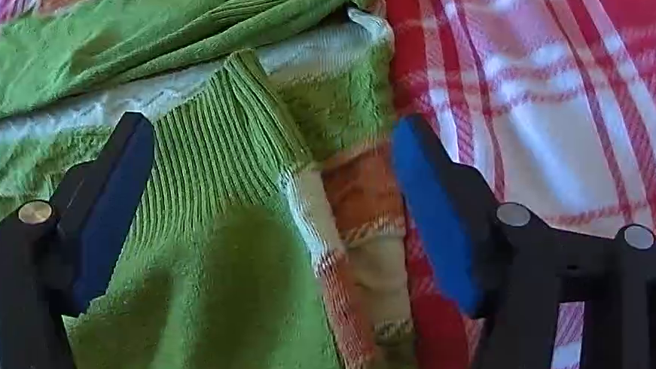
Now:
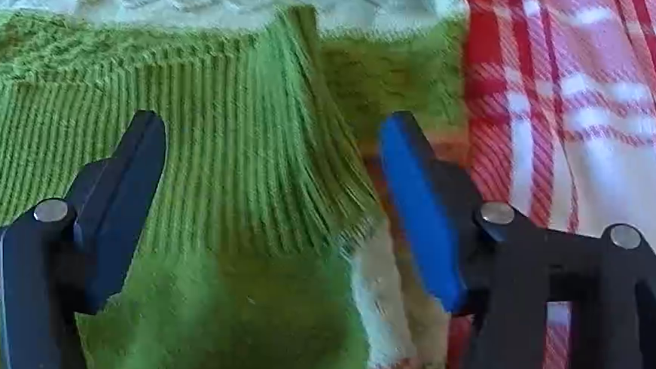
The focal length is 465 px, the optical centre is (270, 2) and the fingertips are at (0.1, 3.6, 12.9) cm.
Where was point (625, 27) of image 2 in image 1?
out of view
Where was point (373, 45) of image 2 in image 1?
[324, 84]
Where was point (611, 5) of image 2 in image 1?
out of view
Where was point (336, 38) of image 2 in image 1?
[294, 86]
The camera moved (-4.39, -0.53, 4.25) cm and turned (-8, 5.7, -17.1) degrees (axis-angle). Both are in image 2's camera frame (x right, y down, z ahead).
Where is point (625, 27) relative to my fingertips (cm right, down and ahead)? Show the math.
Match in image 1: out of view, so can't triangulate
Depth: about 15.1 cm
Right of the camera: about 14.8 cm
Down from the camera: about 1.1 cm
Offset = (right, down, depth) - fingertips = (14.8, 1.1, 15.1) - (0.1, 3.6, 12.9) = (14.7, -2.5, 2.2) cm
Between the fingers? no
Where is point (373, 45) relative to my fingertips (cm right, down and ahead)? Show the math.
Match in image 1: (324, 84)
Lens distortion: small
Without the rotation = (324, 84) rotated by (8, -5.7, 17.1) degrees = (261, 24)
Parallax in x = 261 - 373 = -112 px
Pixels from centre = 261 - 270 = -9 px
Depth = (focal length * move right - pixels from centre * move ahead) / parallax = (465 * (-4.39) - (-9) * 4.25) / (-112) = (-2041.35 - (-38.25)) / (-112) = -2003.1 / (-112) = 17.9 cm
Right of the camera = (x - centre x) * depth / focal length = (373 - 270) * 17.9 / 465 = 4.0 cm
Down from the camera = (y - centre y) * depth / focal length = (45 - 2) * 17.9 / 465 = 1.7 cm
Offset = (right, down, depth) - fingertips = (4.0, 1.7, 17.9) - (0.1, 3.6, 12.9) = (3.9, -1.9, 5.0) cm
Between the fingers? no
